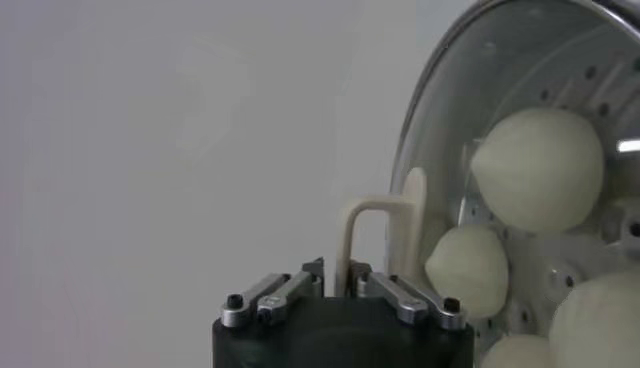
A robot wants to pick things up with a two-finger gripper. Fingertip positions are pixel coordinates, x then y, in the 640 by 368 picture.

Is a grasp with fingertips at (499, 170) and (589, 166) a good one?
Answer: Yes

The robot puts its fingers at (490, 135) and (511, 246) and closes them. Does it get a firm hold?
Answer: No

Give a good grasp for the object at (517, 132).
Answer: [[534, 99], [536, 242]]

